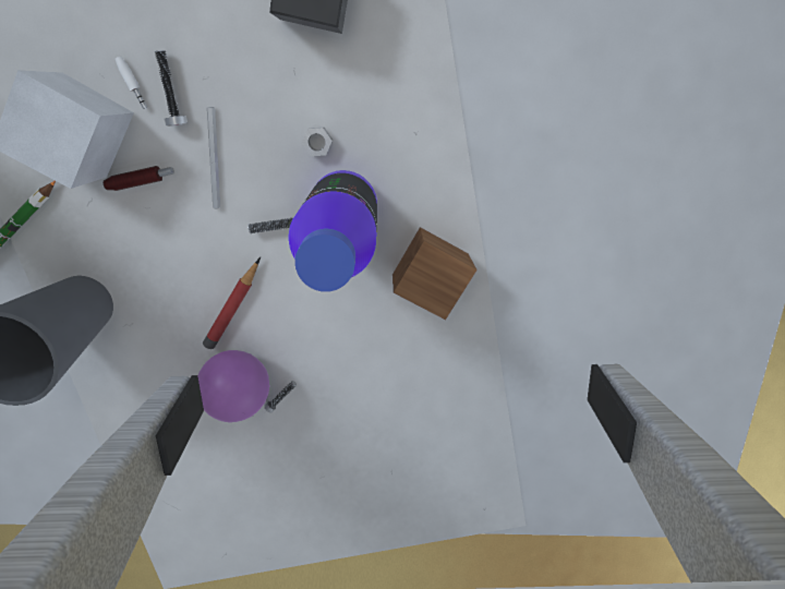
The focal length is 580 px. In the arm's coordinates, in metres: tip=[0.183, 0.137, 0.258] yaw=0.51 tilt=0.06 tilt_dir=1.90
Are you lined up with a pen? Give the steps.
Pen: pixel (230, 308)
Where the gripper would land: (385, 191)
Error right in the picture ≈ -0.125 m
Error up in the picture ≈ -0.087 m
Picture right, in the arm's axes = (cos(yaw), sin(yaw)) = (cos(0.51), sin(0.51)) = (0.873, 0.488)
Picture up, in the arm's axes = (-sin(yaw), cos(yaw)) = (-0.488, 0.873)
Move = error right × picture right + error up × picture up = -0.125 × (0.873, 0.488) + (-0.087) × (-0.488, 0.873) = (-0.067, -0.137) m
Target = tip + move = (0.183, 0.137) + (-0.067, -0.137) = (0.116, 0.000) m
Distance to move = √((-0.067)² + (-0.137)²) = 0.153 m
Lined up (within 0.02 m)? 0.153 ≥ 0.02, so no
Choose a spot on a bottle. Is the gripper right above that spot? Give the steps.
Bottle: pixel (335, 230)
Where the gripper would land: (385, 191)
Error right in the picture ≈ -0.027 m
Error up in the picture ≈ 0.006 m, after correcting for the viewing angle (in raw pixels, the point is below the landing spot)
Picture right, in the arm's axes = (cos(yaw), sin(yaw)) = (cos(0.51), sin(0.51)) = (0.873, 0.488)
Picture up, in the arm's axes = (-sin(yaw), cos(yaw)) = (-0.488, 0.873)
Move = error right × picture right + error up × picture up = -0.027 × (0.873, 0.488) + 0.006 × (-0.488, 0.873) = (-0.026, -0.008) m
Target = tip + move = (0.183, 0.137) + (-0.026, -0.008) = (0.157, 0.129) m
Distance to move = √((-0.026)² + (-0.008)²) = 0.027 m
Lined up (within 0.02 m)? 0.027 ≥ 0.02, so no
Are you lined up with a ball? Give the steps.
Ball: pixel (233, 385)
Where the gripper would land: (385, 191)
Error right in the picture ≈ -0.118 m
Error up in the picture ≈ -0.133 m
Picture right, in the arm's axes = (cos(yaw), sin(yaw)) = (cos(0.51), sin(0.51)) = (0.873, 0.488)
Picture up, in the arm's axes = (-sin(yaw), cos(yaw)) = (-0.488, 0.873)
Move = error right × picture right + error up × picture up = -0.118 × (0.873, 0.488) + (-0.133) × (-0.488, 0.873) = (-0.038, -0.174) m
Target = tip + move = (0.183, 0.137) + (-0.038, -0.174) = (0.145, -0.037) m
Distance to move = √((-0.038)² + (-0.174)²) = 0.178 m
Lined up (within 0.02 m)? 0.178 ≥ 0.02, so no
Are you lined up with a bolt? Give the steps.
Bolt: pixel (269, 225)
Where the gripper would land: (385, 191)
Error right in the picture ≈ -0.087 m
Error up in the picture ≈ -0.021 m
Picture right, in the arm's axes = (cos(yaw), sin(yaw)) = (cos(0.51), sin(0.51)) = (0.873, 0.488)
Picture up, in the arm's axes = (-sin(yaw), cos(yaw)) = (-0.488, 0.873)
Move = error right × picture right + error up × picture up = -0.087 × (0.873, 0.488) + (-0.021) × (-0.488, 0.873) = (-0.066, -0.061) m
Target = tip + move = (0.183, 0.137) + (-0.066, -0.061) = (0.117, 0.076) m
Distance to move = √((-0.066)² + (-0.061)²) = 0.090 m
Lined up (within 0.02 m)? 0.090 ≥ 0.02, so no
